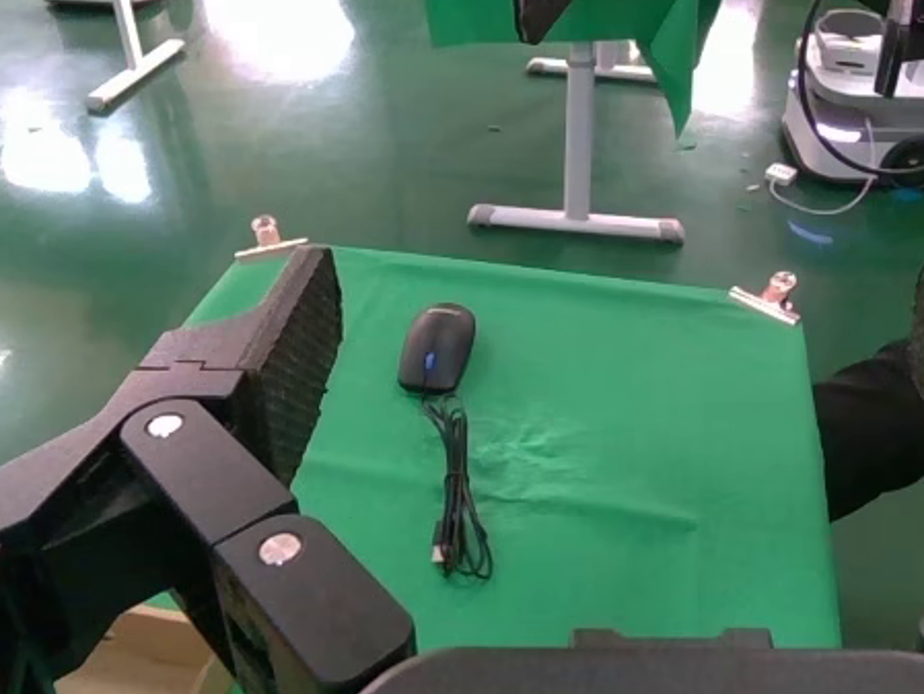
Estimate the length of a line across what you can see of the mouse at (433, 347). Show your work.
Physical size ~ 5.8 cm
Edge pixels: (405, 338), (468, 359)
Size in the image = sqrt((468 - 405)**2 + (359 - 338)**2) = 66 px
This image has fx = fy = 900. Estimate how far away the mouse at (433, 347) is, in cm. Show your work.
Depth = focal length * physical size / size in the image = 900 * 5.8 / 66 = 79.1 cm
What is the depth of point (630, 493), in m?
0.69
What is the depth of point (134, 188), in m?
2.49
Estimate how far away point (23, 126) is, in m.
2.75
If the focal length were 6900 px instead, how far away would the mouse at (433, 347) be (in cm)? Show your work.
Depth = focal length * physical size / size in the image = 6900 * 5.8 / 66 = 606.4 cm
